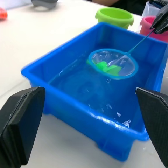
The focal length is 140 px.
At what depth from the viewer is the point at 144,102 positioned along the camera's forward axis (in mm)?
89

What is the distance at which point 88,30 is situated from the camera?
0.343m

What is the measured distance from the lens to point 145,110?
0.086m

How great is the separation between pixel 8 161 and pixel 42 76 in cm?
20.4

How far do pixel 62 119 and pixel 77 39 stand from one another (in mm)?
176

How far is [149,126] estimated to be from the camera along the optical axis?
81 mm

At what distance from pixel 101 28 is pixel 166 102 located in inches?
14.14

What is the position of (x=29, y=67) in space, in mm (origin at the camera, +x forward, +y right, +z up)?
(218, -86, 27)

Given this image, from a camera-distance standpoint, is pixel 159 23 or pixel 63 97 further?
pixel 159 23

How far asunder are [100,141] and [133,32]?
282 millimetres

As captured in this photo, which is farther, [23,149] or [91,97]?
[91,97]

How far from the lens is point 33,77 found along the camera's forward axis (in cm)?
20.0

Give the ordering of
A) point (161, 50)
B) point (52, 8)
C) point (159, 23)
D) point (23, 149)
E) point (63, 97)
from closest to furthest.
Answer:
point (23, 149)
point (63, 97)
point (159, 23)
point (161, 50)
point (52, 8)

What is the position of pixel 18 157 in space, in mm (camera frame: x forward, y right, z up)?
(65, -31, -34)

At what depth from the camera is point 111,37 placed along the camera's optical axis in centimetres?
38.6

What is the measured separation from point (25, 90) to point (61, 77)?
217 mm

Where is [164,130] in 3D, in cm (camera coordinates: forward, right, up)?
(6.7, 4.0, -2.3)

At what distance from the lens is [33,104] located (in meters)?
0.075

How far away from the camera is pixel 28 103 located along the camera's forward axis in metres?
0.069

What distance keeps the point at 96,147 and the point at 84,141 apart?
0.066 feet

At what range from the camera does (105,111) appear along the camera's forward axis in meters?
0.252

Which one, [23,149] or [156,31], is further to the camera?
[156,31]

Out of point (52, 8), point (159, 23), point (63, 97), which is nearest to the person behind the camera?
point (63, 97)
